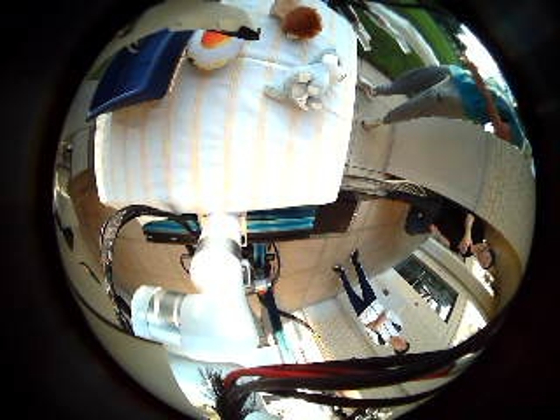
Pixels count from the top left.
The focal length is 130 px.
In terms of depth, which comes first from the camera: the pale grey plush animal at x=307, y=86 or the white-clothed table at x=210, y=149? Answer in a sentence.

Of the white-clothed table at x=210, y=149 and the pale grey plush animal at x=307, y=86, the one nearer the lens is the pale grey plush animal.

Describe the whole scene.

A striped, pale cloth covers a table holding a dark blue container and several small plush-looking objects. Below it in the image are a white robot arm and bundles of cables over a tan floor. A few people are around the edges on the right, with some green grass visible at the upper right.

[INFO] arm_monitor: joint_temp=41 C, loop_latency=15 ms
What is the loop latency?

15 ms

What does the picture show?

A fisheye view from a robot shows a cloth-covered table with a few soft-looking objects and a blue container on it, with people nearby.

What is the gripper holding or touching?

It doesn't appear to be holding or touching anything.

